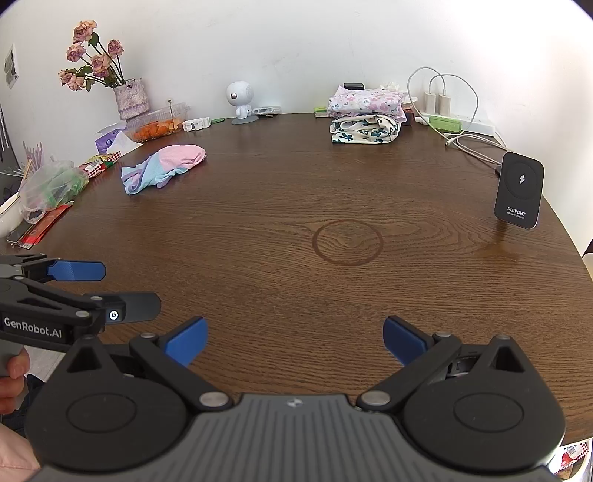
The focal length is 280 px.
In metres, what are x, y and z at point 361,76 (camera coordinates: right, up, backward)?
(0.183, 0.494, -0.654)

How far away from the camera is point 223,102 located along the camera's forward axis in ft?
2.73

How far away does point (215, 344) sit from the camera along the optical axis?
0.22 meters

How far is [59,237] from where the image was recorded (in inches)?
16.06

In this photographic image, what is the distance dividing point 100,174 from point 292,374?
806mm

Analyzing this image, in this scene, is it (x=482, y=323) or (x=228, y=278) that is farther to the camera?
(x=228, y=278)

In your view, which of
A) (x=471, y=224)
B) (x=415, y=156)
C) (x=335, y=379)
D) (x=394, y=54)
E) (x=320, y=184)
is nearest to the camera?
(x=335, y=379)

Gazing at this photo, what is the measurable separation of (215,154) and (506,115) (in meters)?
0.80

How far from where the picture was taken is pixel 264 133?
2.119 ft

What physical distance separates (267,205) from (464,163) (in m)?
0.38

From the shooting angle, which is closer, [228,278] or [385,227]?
[228,278]

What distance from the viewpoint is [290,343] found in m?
0.21

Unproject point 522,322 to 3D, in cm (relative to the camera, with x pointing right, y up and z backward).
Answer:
(21.2, -6.6, -18.9)

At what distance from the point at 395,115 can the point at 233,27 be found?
59.7 centimetres

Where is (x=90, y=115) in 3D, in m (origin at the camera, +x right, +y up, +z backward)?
(-1.112, 0.736, -1.045)

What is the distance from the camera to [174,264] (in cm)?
30.2

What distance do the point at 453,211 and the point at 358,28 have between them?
600 mm

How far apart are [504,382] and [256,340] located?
7.68 inches

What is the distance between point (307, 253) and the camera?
29.3cm

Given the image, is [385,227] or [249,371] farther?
[385,227]

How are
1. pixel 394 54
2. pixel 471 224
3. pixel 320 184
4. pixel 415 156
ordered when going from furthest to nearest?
1. pixel 394 54
2. pixel 415 156
3. pixel 320 184
4. pixel 471 224

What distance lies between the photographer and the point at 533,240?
0.27m

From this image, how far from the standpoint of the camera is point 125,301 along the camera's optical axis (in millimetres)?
139
